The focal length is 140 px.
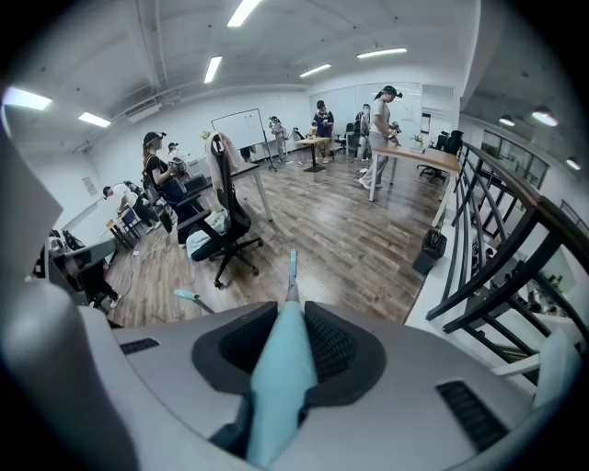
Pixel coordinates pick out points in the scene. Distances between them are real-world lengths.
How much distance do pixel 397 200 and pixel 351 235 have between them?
113.7 centimetres

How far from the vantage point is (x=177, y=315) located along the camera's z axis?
101.5 centimetres

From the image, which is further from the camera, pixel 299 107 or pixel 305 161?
pixel 299 107

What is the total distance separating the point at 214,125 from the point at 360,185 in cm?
366.8

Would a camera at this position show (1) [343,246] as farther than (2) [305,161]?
No

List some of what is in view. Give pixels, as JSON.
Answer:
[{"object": "broom", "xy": [282, 387]}]

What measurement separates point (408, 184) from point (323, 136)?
2370mm

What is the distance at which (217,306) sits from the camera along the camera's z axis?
107.0 centimetres

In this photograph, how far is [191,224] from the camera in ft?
2.46

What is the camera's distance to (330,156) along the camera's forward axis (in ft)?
13.25

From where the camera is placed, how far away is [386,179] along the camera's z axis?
2.34 meters

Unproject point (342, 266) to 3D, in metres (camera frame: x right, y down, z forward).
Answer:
(0.452, 0.279, 1.181)

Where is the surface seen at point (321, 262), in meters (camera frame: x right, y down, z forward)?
(0.274, 0.256, 1.255)

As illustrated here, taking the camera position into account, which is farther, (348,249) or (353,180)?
(353,180)

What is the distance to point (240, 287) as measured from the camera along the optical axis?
3.922ft

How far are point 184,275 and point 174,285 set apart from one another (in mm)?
175

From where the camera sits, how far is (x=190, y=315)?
102.3 centimetres

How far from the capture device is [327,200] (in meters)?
2.06
